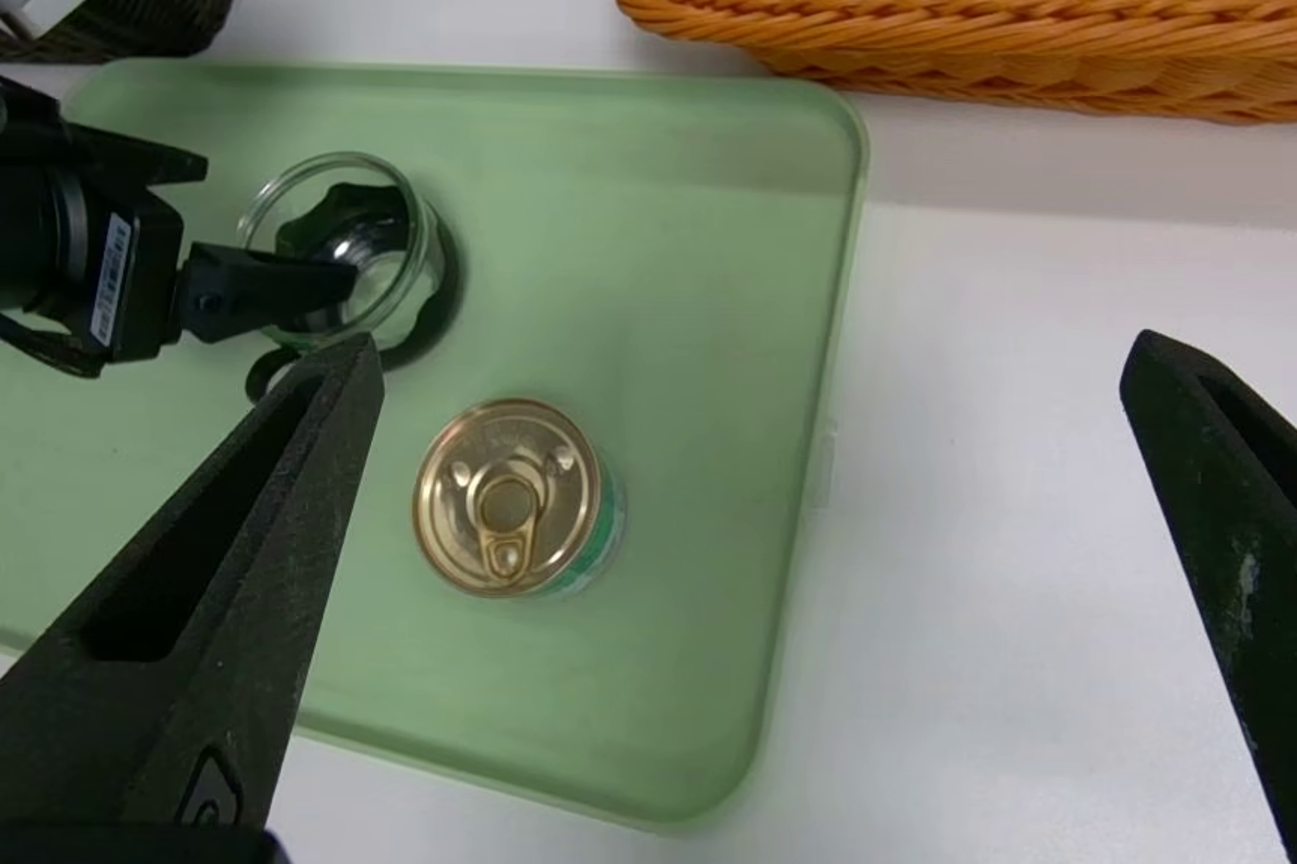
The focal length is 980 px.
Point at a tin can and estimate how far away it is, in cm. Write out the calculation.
Pixel: (519, 495)
Endpoints: (512, 398), (522, 595)
Span in the image = √((522 - 512)² + (595 - 398)²) = 197 px
Actual span ≈ 6.5 cm
Depth = focal length · actual span / span in the image = 980 · 6.5 / 197 = 32.3 cm
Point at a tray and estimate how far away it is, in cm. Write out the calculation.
Pixel: (639, 194)
Endpoints: (444, 770), (468, 70)
Span in the image = √((468 - 444)² + (770 - 70)²) = 700 px
Actual span ≈ 27.9 cm
Depth = focal length · actual span / span in the image = 980 · 27.9 / 700 = 39.1 cm
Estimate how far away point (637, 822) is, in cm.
30.9
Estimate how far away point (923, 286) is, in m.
0.345
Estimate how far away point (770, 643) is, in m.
0.318
